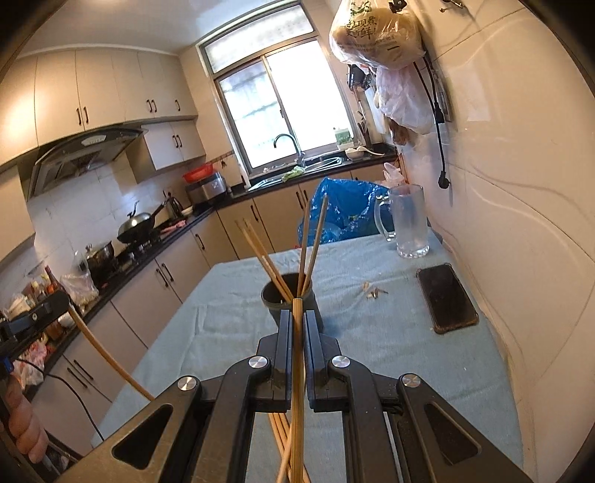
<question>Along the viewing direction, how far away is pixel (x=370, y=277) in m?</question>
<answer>0.5 meters</answer>
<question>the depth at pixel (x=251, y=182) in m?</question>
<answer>2.0 meters</answer>
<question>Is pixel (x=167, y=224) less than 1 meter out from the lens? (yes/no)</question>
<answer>no</answer>
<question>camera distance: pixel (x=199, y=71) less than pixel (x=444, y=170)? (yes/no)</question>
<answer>no</answer>
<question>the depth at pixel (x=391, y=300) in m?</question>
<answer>0.4 meters</answer>
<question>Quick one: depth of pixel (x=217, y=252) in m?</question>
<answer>1.7 meters</answer>
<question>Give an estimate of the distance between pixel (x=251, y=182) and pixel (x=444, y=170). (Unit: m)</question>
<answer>1.8 meters</answer>
